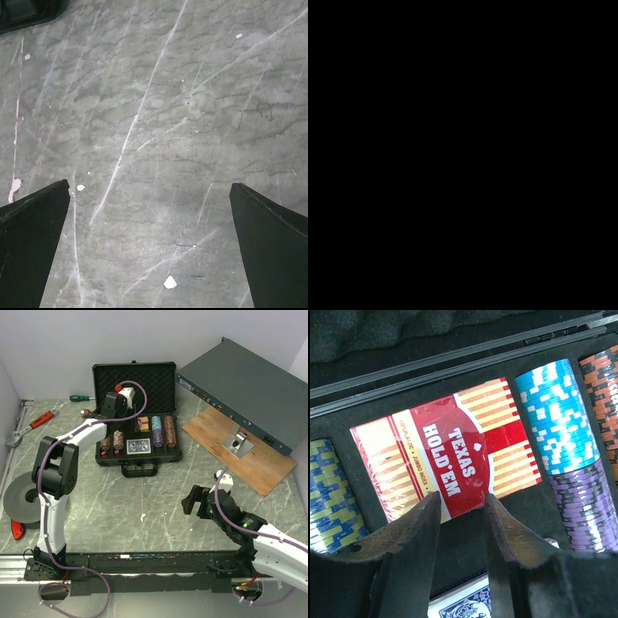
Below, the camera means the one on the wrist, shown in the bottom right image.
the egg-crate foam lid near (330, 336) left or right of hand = left
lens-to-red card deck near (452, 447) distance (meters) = 0.156
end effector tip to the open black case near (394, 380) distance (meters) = 0.076
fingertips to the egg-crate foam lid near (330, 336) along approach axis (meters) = 0.059
